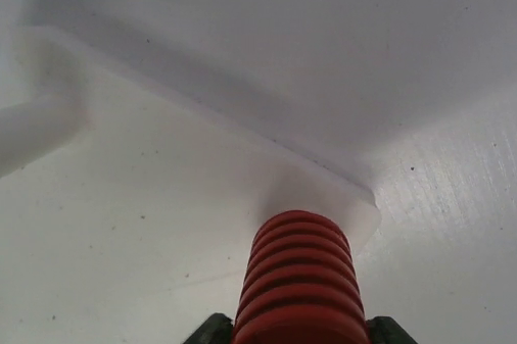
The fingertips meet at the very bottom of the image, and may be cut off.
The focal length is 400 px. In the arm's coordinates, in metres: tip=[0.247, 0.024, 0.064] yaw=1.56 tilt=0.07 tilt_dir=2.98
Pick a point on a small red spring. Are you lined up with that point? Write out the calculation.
Small red spring: at (300, 299)
Where the gripper would land: (293, 336)
Gap right in the picture ≈ 0.002 m
Gap up in the picture ≈ 0.017 m
Picture right, in the arm's axes = (cos(yaw), sin(yaw)) = (cos(1.56), sin(1.56)) = (0.011, 1.000)
Picture up, in the arm's axes = (-sin(yaw), cos(yaw)) = (-1.000, 0.011)
Move = gap right · picture right + gap up · picture up = 0.002 · (0.011, 1.000) + 0.017 · (-1.000, 0.011) = (-0.017, 0.002) m
Target = tip + move = (0.247, 0.024) + (-0.017, 0.002) = (0.230, 0.026) m
Length of the move = √((-0.017)² + 0.002²) = 0.017 m
Lined up (within 0.02 m)? 0.017 < 0.02, so yes
